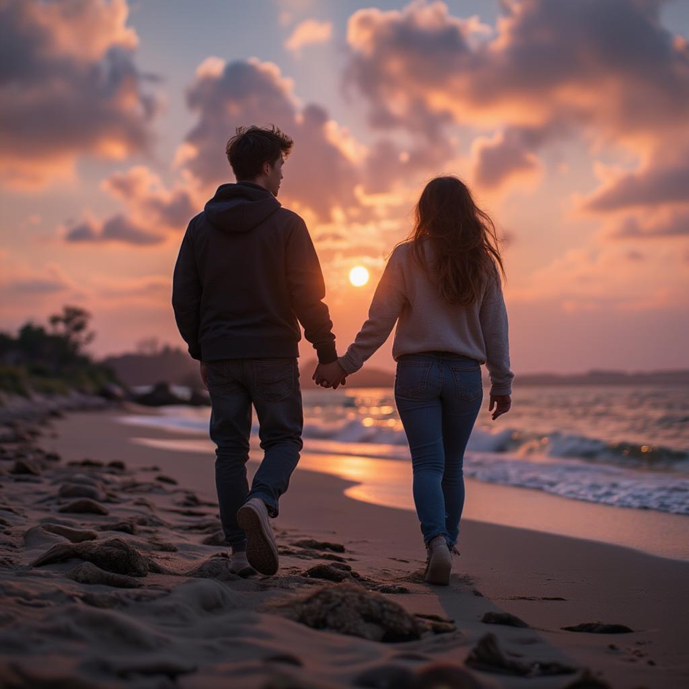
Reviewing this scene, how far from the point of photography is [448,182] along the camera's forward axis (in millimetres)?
3830

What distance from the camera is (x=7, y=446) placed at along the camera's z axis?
35.2ft

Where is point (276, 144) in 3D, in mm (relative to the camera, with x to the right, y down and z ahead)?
(-348, -1027, 3691)

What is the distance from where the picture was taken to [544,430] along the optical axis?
15609 millimetres

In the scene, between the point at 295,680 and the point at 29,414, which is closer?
the point at 295,680

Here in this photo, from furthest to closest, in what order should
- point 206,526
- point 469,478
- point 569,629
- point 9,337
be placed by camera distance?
point 9,337 > point 469,478 > point 206,526 > point 569,629

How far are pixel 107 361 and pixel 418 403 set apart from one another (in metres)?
79.7

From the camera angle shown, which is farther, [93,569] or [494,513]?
[494,513]

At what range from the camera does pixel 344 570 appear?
3.51m

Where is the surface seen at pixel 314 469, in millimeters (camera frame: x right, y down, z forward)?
(-407, 1695, 9734)

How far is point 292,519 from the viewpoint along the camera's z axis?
5977 mm

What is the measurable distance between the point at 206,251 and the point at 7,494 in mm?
3396

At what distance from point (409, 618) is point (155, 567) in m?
1.36

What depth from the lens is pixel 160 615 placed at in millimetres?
2334

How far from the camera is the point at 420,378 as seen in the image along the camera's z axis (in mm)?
3629

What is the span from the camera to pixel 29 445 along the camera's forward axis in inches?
443

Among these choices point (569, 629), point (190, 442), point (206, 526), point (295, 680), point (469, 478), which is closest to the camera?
point (295, 680)

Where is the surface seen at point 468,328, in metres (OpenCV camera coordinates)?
(0.65, -0.09, 3.73)

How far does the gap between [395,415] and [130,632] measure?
2658 centimetres

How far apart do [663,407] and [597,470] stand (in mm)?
13579

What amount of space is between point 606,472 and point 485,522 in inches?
150

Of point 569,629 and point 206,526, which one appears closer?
point 569,629

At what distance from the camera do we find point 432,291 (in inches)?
146
